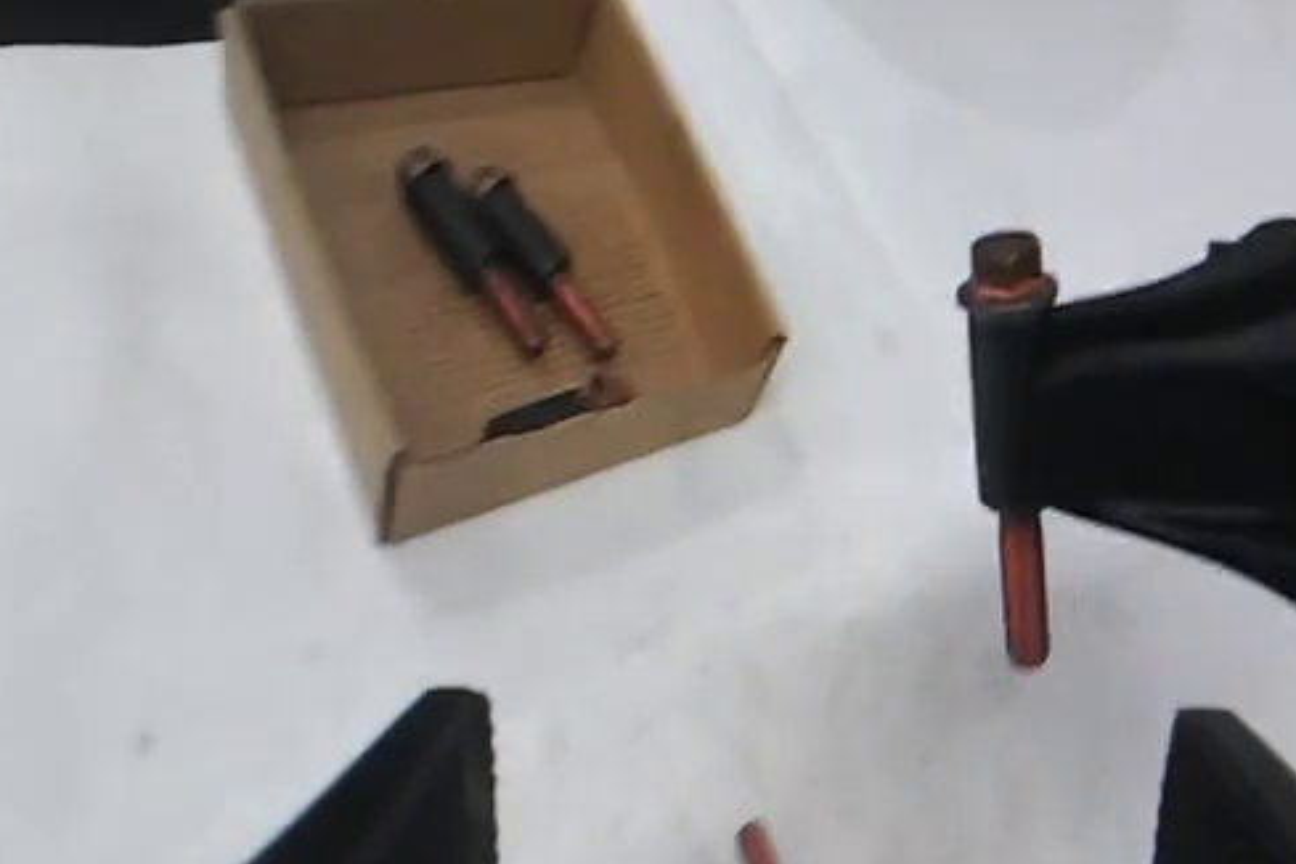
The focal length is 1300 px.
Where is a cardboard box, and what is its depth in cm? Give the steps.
Location: (584, 433)
Opposite edges: (289, 280), (689, 138)
Size in the image = √((689 - 289)² + (280 - 138)²) = 424 px
Physical size ≈ 13.7 cm
Depth = focal length × physical size / size in the image = 1300 × 13.7 / 424 = 42.0 cm
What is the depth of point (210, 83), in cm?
47.6
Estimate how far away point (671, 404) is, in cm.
41.9
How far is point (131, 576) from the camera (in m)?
0.376
